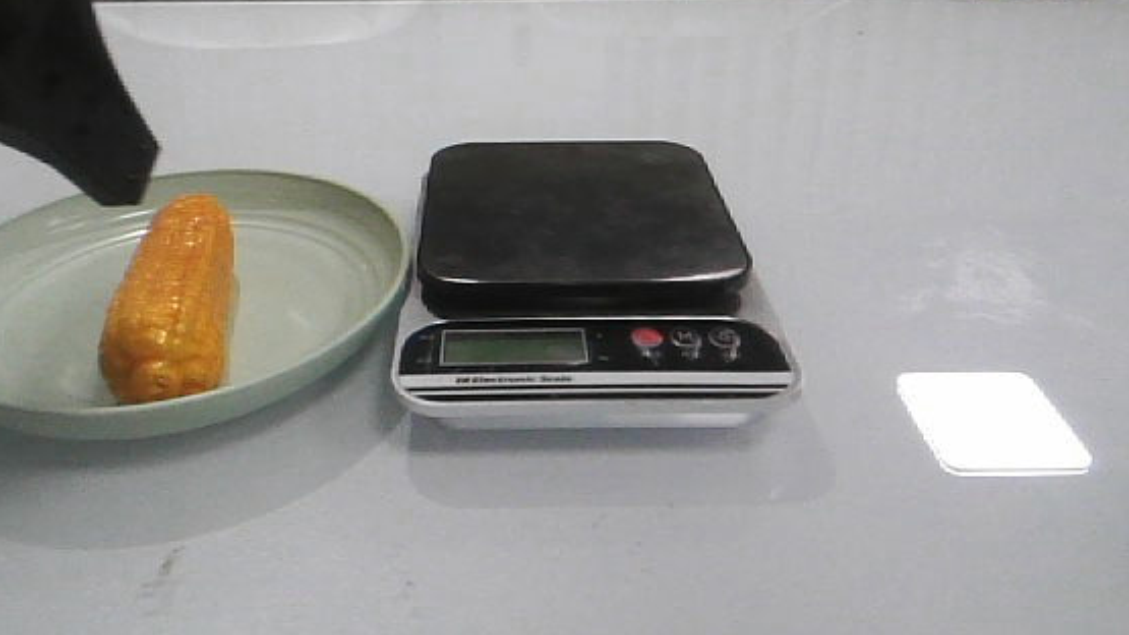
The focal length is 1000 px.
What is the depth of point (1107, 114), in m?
0.669
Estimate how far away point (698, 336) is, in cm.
37.8
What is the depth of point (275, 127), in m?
0.661
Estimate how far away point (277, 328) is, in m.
0.420
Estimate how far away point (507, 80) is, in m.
0.757
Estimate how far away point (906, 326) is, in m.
0.435
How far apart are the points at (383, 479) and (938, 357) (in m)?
0.233
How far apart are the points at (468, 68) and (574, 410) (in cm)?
47.2
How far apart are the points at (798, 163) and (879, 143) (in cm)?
6.9
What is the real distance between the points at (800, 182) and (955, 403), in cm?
20.8
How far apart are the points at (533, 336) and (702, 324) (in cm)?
6.6
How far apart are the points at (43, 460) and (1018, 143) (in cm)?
56.7
